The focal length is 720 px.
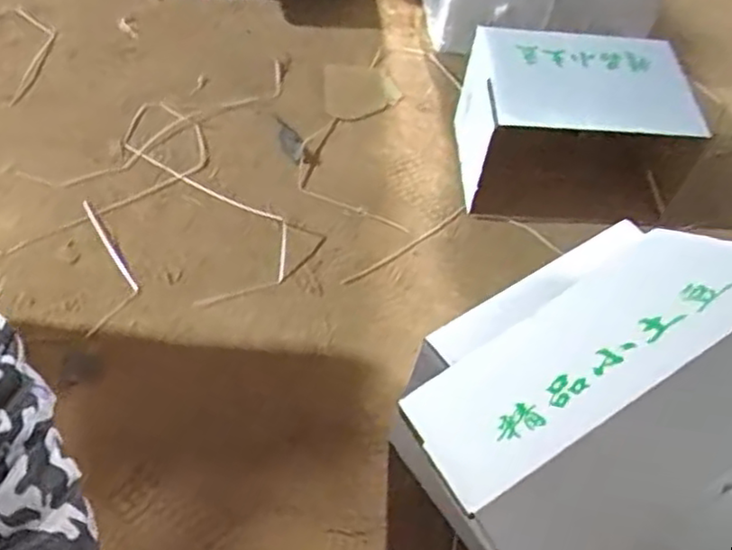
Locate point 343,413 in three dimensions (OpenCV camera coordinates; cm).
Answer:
(-3.5, 22.0, 114.7)

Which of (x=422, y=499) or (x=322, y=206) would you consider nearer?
(x=422, y=499)

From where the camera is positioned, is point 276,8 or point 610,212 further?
point 276,8

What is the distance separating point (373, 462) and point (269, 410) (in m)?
0.188

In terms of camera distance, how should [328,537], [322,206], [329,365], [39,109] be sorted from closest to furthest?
[328,537]
[329,365]
[322,206]
[39,109]

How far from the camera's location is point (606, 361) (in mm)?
699

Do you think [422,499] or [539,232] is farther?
[539,232]

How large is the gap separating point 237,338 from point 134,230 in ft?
1.025

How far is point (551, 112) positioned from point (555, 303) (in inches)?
20.05

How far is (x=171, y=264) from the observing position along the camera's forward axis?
49.77 inches

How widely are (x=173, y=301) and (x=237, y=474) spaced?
1.086 ft

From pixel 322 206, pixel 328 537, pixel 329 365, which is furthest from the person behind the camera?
pixel 322 206

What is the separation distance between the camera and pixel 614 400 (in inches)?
24.99

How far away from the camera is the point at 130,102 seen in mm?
1560

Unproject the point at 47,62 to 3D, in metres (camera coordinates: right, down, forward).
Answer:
(-0.727, -0.484, 1.645)

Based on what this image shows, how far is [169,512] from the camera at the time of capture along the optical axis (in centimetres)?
104.3

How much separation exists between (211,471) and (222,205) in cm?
52.0

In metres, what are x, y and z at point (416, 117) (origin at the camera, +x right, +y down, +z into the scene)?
(0.112, -0.346, 1.590)

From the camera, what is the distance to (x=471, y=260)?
4.459ft

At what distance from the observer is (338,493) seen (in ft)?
3.502

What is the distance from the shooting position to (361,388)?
3.852 feet

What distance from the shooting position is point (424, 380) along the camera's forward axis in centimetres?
90.9

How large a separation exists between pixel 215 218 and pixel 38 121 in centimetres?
51.4
